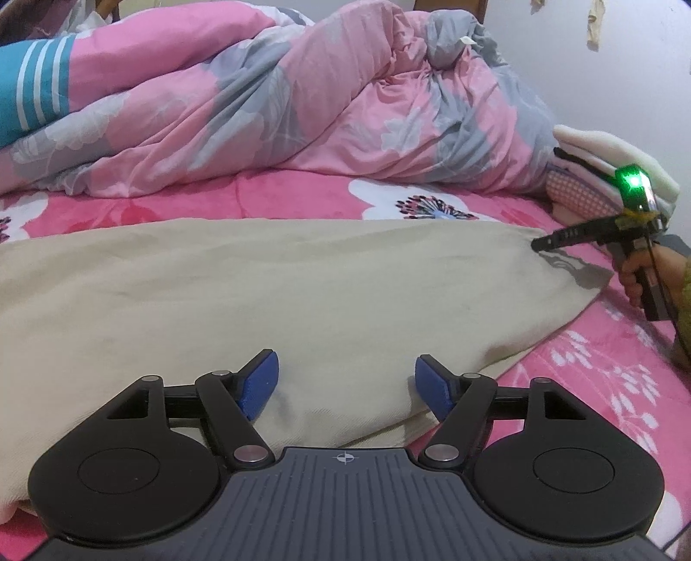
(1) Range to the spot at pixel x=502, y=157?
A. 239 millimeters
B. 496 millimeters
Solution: B.
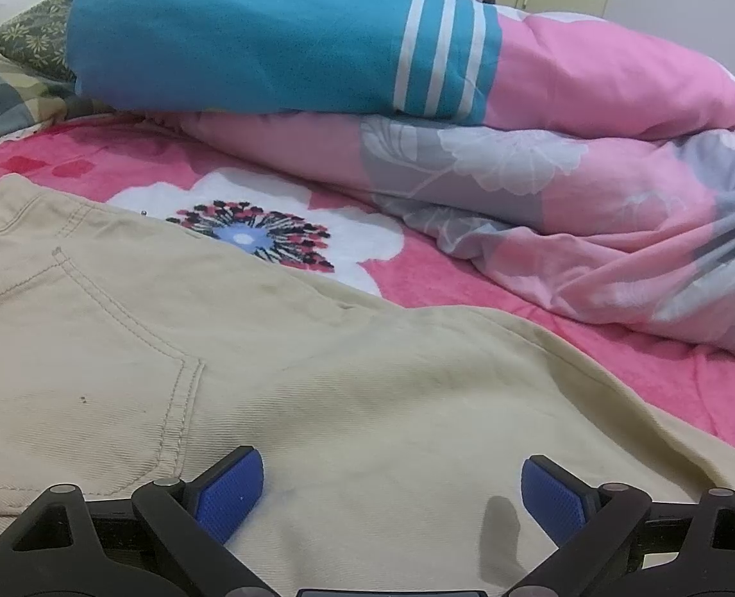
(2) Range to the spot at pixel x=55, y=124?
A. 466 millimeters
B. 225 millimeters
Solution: A.
